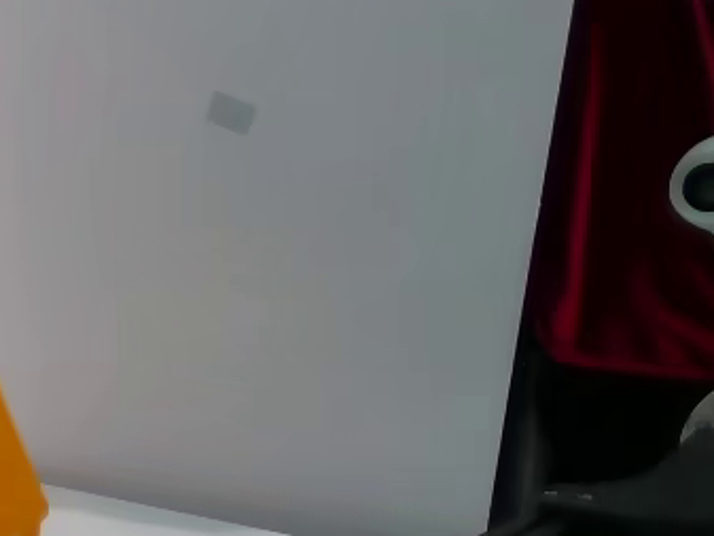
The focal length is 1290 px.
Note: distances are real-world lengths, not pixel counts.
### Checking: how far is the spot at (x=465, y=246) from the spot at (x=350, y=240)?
7 cm

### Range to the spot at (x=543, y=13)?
82 cm

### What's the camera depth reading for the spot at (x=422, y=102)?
83 cm

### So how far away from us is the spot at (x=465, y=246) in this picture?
83 cm

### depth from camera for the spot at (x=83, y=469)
86 cm

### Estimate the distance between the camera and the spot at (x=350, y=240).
84 cm

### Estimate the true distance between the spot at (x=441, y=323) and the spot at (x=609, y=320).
12 cm

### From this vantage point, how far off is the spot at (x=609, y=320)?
88 cm

